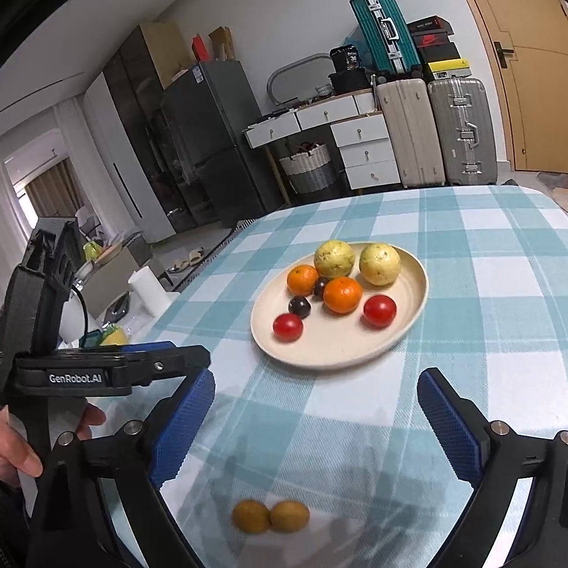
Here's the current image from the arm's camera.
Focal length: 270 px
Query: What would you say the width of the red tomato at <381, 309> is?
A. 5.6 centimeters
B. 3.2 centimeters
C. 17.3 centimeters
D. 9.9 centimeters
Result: B
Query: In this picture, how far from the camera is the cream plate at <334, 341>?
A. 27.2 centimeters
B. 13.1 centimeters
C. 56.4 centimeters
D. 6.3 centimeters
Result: A
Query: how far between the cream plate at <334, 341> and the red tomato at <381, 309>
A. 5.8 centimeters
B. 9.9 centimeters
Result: A
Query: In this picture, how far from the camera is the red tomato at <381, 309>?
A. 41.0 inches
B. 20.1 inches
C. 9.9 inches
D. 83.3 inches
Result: C
